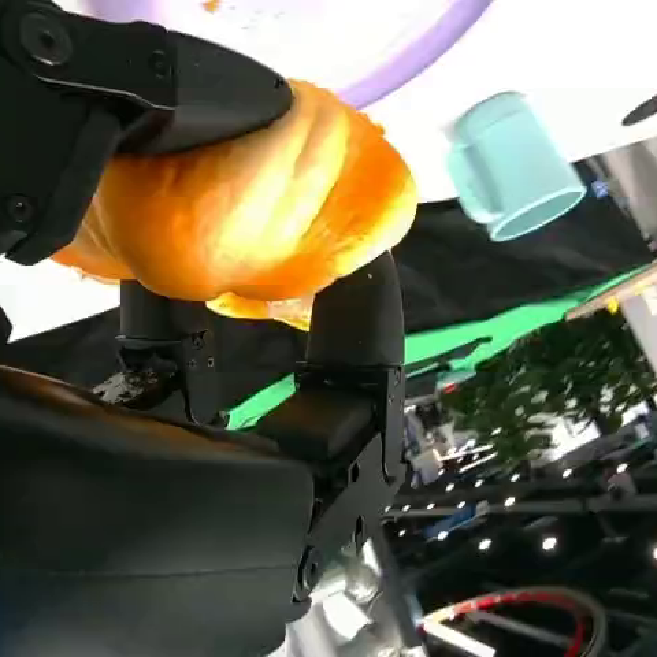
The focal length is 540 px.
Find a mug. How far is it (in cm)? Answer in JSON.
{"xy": [516, 184], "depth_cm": 39.8}
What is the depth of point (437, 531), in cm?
477.8
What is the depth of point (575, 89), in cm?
45.9
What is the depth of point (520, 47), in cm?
36.6
